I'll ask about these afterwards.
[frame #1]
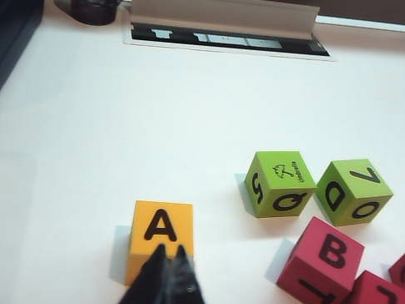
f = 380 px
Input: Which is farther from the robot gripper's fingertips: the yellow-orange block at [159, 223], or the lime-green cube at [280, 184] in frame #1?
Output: the lime-green cube
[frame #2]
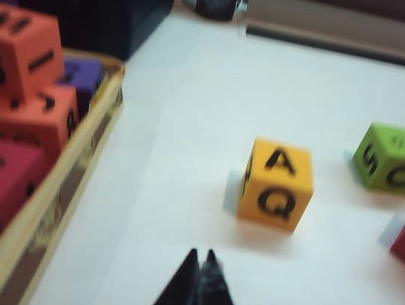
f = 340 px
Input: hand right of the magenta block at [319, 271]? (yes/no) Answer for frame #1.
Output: no
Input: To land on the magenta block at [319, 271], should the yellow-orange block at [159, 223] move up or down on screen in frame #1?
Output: down
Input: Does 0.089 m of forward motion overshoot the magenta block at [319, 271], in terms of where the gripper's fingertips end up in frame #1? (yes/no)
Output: no
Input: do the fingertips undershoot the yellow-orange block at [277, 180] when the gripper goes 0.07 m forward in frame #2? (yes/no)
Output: yes
